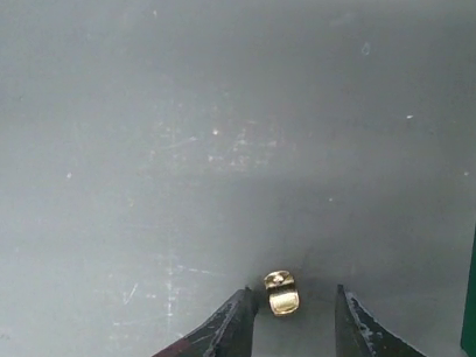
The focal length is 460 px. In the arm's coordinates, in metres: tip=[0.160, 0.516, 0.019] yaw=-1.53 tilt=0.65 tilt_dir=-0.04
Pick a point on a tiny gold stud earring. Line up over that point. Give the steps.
Tiny gold stud earring: pixel (278, 282)
Going straight down, the gripper lands at: (294, 298)
Gap right in the image ≈ -0.005 m
Gap up in the image ≈ 0.005 m
Image right, in the arm's axes = (cos(yaw), sin(yaw)) = (cos(-1.53), sin(-1.53)) = (0.041, -0.999)
Image up, in the arm's axes = (-sin(yaw), cos(yaw)) = (0.999, 0.041)
Move = gap right · image right + gap up · image up = -0.005 · (0.041, -0.999) + 0.005 · (0.999, 0.041) = (0.005, 0.005) m
New position = tip + move = (0.160, 0.516) + (0.005, 0.005) = (0.165, 0.521) m
Distance to move = √(0.005² + 0.005²) = 0.007 m
Lined up before the move (within 0.02 m)? 0.007 < 0.02, so yes
